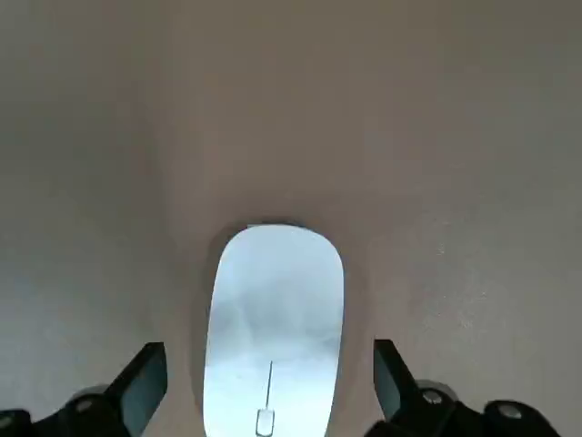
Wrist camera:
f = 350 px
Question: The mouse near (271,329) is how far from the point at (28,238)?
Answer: around 12.6cm

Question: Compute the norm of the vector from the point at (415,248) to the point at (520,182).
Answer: around 6.1cm

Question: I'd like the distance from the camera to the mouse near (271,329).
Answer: around 15.4cm

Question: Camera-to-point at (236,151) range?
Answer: around 17.0cm

